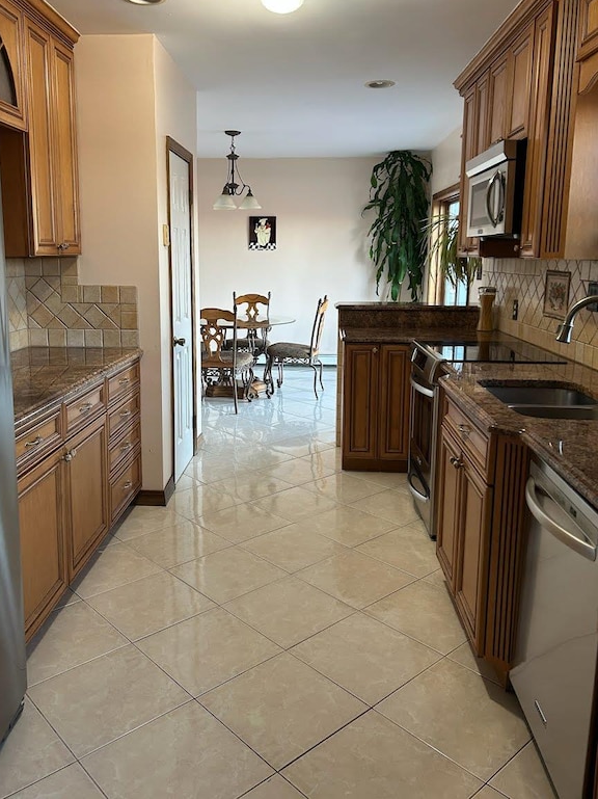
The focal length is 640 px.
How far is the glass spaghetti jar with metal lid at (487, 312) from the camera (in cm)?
417.2
